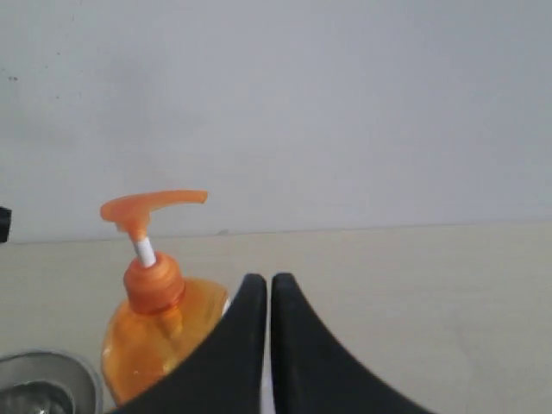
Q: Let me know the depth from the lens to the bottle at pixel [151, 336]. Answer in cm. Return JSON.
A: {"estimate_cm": 26.7}
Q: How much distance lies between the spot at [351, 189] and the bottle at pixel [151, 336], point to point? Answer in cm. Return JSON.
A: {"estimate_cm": 46.8}
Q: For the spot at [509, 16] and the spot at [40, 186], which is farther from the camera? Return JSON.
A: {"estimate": "spot at [40, 186]"}
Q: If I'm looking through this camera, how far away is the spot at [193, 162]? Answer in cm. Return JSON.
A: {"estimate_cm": 69.2}
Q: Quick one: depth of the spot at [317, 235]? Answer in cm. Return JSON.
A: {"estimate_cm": 72.5}
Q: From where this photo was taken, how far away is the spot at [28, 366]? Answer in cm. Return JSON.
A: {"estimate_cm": 45.0}
